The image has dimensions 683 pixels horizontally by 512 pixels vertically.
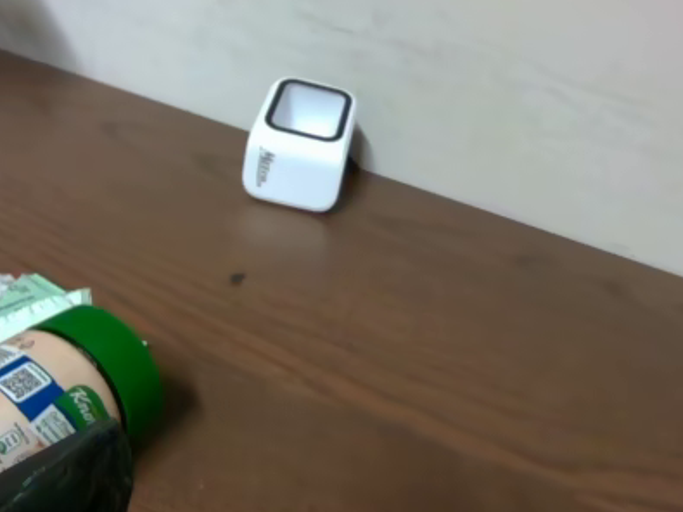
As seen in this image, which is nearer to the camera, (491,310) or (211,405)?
(211,405)

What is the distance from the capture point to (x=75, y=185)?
47.8 cm

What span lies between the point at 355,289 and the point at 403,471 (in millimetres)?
161

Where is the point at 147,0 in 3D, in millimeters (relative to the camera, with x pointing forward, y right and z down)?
(615, -201, -269)

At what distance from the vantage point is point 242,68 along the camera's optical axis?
2.008 feet

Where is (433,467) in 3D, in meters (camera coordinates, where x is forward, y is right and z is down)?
(0.297, 0.050, 0.114)

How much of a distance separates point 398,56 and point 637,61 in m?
0.223

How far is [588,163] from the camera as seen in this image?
1.758 feet

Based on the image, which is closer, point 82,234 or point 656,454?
point 656,454

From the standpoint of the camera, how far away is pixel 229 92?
0.630 meters

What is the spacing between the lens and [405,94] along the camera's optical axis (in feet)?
1.859

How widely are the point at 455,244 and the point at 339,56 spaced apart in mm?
227

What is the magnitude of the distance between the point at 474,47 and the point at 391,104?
101 mm

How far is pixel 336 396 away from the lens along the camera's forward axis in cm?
33.0

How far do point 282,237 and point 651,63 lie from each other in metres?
0.364

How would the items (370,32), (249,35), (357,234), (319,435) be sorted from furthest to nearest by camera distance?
(249,35), (370,32), (357,234), (319,435)

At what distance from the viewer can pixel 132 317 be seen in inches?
14.10

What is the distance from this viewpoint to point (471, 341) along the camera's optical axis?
39.4 centimetres

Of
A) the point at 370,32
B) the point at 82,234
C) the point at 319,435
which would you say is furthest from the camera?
the point at 370,32

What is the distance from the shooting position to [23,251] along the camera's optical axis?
1.296ft

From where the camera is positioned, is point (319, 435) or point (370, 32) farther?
point (370, 32)

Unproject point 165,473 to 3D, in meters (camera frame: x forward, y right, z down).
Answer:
(0.272, -0.082, 0.102)

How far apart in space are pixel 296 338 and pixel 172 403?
8.9cm
